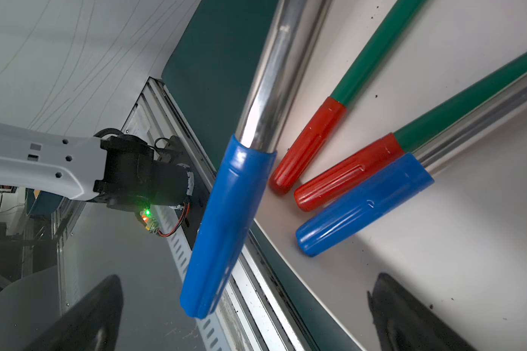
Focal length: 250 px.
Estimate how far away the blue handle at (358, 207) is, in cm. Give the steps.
Real span ~ 11.0 cm
Edges: (299, 246), (422, 166)
Apparent span = sqrt((422 - 299)**2 + (246 - 166)**2) = 147 px
Depth = focal length * real span / apparent span = 250 * 11.0 / 147 = 18.7 cm
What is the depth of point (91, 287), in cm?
55.6
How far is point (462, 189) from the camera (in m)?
0.200
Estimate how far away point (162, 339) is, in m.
0.376
